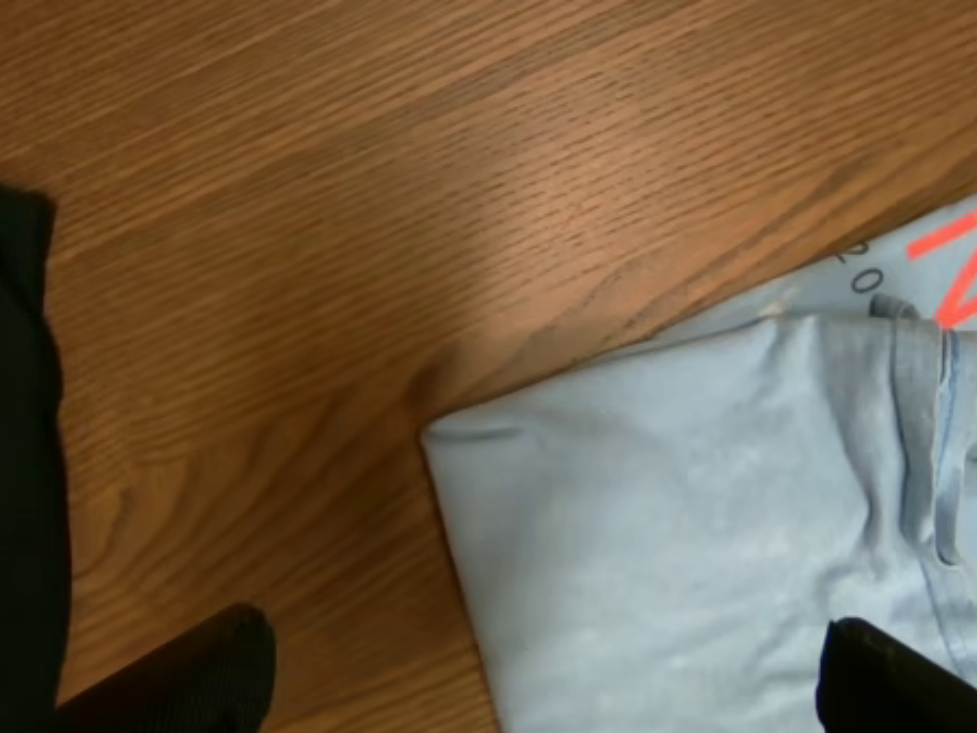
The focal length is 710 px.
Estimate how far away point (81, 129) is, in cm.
26.6
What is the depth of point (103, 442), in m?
0.283
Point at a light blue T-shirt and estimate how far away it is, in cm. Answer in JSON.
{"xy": [821, 460], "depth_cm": 30.8}
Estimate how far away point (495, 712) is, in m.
0.315
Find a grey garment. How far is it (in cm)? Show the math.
Position in the image: (701, 492)
Edges: (472, 612), (958, 493)
Size in the image = √((958 - 472)² + (612 - 493)²) = 500 px
Real size ≈ 21.1 cm
Depth = focal length · real size / size in the image = 710 · 21.1 / 500 = 30.0 cm
